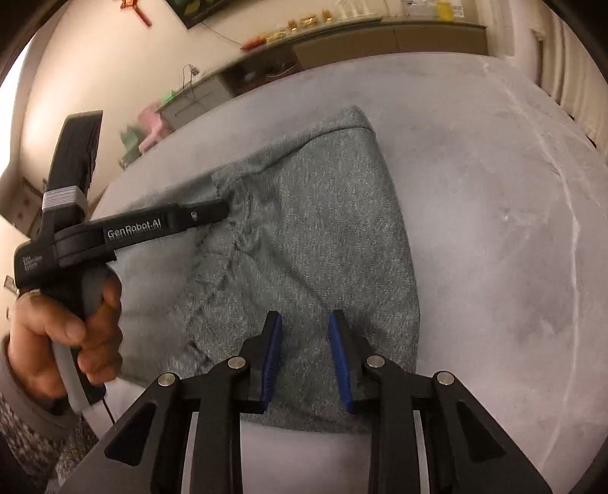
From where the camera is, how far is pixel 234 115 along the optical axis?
441mm

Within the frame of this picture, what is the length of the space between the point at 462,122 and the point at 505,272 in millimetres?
194

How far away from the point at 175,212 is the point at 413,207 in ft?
0.687

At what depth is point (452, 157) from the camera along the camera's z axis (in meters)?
0.192

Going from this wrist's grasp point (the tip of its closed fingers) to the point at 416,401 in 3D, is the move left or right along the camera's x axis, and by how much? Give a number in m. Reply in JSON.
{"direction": "right", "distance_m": 0.042}

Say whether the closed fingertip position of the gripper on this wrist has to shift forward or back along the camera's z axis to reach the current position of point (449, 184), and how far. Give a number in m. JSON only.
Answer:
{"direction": "forward", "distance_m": 0.053}

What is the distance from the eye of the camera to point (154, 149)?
0.645 metres

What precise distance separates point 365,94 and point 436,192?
0.226 meters

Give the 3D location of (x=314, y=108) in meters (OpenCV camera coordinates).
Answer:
(0.020, -0.236, 0.321)

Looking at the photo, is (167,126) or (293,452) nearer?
(293,452)

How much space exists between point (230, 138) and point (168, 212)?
271 millimetres

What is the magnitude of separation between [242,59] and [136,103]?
4.151ft

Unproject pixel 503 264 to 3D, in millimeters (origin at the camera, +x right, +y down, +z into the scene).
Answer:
(157, 6, 134)

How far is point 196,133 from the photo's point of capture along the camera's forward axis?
49.5 centimetres

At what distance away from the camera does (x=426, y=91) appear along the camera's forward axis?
25.1cm

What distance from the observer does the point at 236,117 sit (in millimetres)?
426

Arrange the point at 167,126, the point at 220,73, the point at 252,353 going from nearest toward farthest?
the point at 252,353 → the point at 220,73 → the point at 167,126

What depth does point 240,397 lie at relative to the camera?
0.236ft

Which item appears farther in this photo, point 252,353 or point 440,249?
point 440,249

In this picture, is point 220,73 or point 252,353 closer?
point 252,353

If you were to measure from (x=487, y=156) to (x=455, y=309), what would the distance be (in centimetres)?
17.2

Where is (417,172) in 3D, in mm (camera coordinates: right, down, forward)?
(113, -83, 200)

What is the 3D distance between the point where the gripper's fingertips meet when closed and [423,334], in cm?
8.6

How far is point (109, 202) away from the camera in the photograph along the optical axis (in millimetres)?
663

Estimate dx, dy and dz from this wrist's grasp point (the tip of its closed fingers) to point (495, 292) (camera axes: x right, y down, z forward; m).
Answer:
(0.142, -0.010, 0.001)

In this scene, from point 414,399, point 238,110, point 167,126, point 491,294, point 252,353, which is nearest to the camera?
point 414,399

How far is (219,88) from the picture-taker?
1205mm
